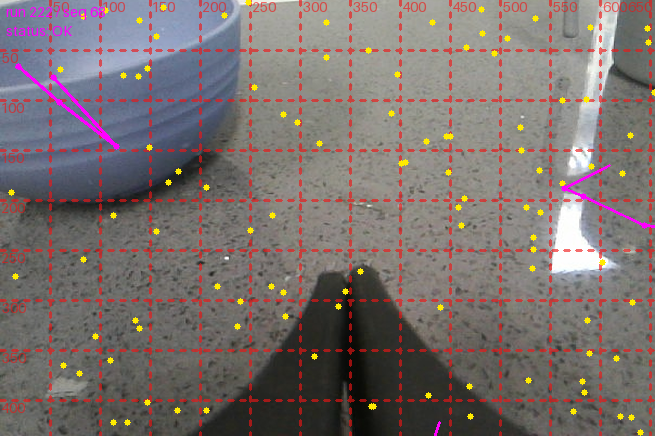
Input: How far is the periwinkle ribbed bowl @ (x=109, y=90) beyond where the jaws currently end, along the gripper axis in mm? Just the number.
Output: 87
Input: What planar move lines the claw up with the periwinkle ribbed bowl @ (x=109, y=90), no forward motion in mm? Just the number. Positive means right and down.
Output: [-84, -29]
